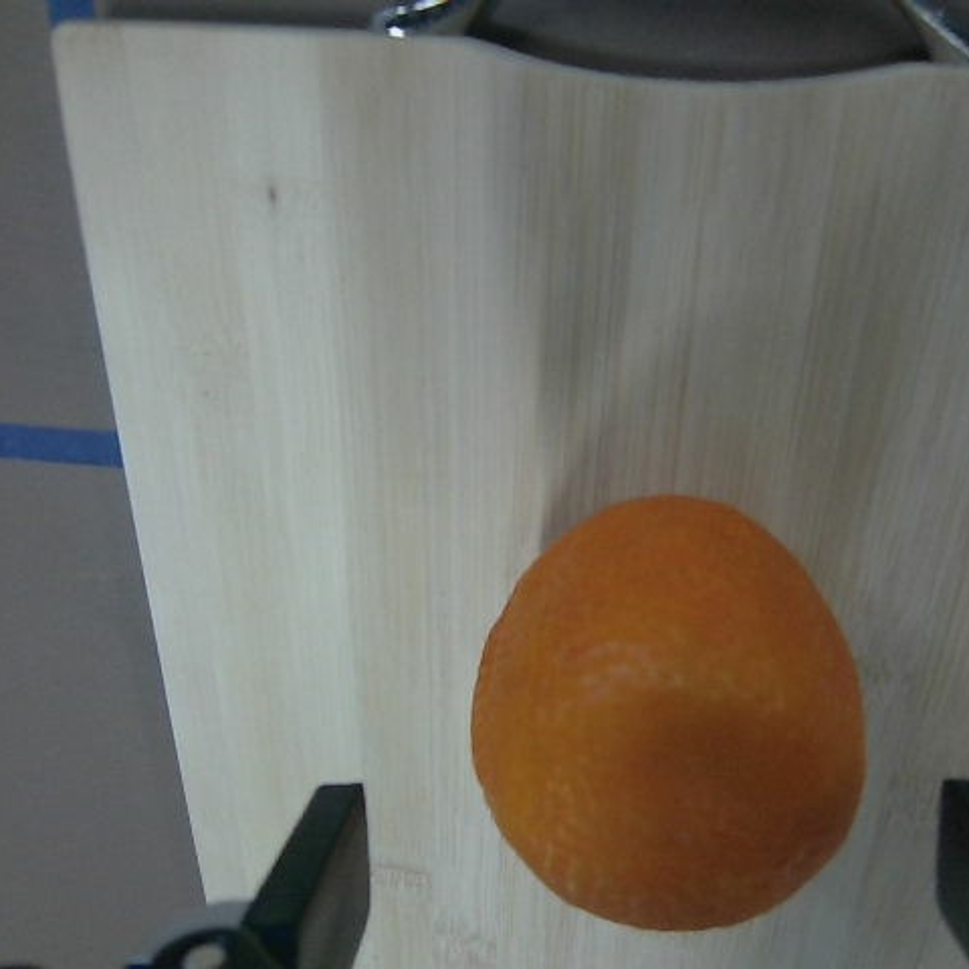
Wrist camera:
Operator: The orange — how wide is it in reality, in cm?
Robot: 7.2
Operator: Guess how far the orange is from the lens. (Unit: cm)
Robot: 14.9
